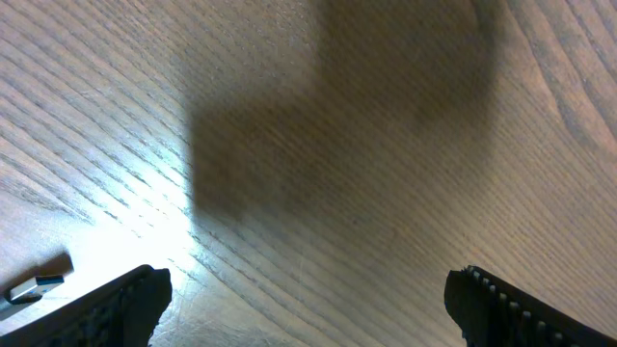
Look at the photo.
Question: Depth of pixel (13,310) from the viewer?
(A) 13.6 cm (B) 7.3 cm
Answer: A

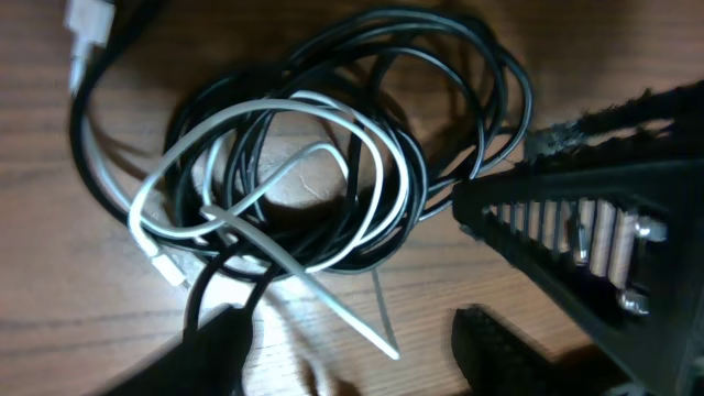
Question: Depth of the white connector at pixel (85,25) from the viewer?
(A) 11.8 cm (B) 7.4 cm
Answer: A

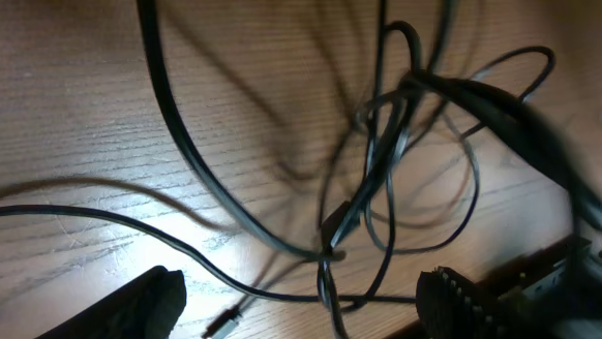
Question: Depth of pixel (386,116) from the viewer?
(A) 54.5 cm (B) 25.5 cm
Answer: B

